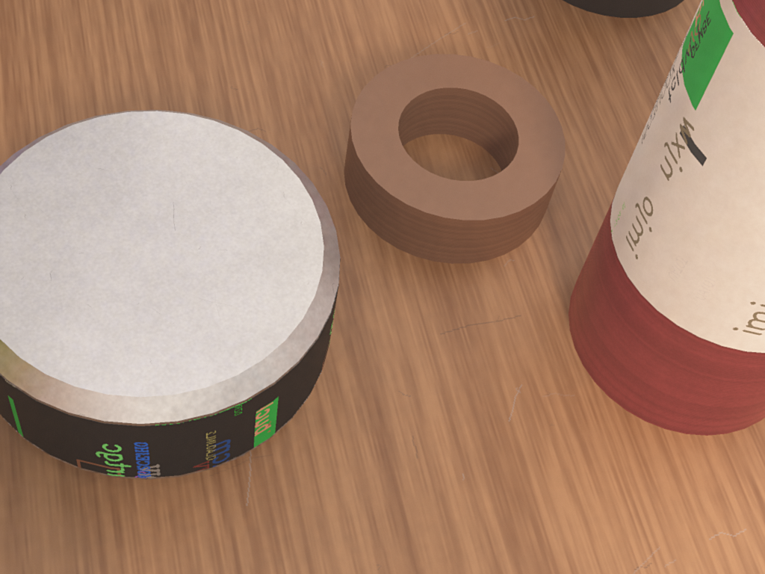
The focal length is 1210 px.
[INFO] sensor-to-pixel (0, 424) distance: 28 cm
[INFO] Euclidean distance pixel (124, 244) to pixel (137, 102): 8 cm
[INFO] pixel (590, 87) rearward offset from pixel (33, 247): 10 cm
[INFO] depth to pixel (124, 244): 27 cm
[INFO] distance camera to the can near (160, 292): 26 cm
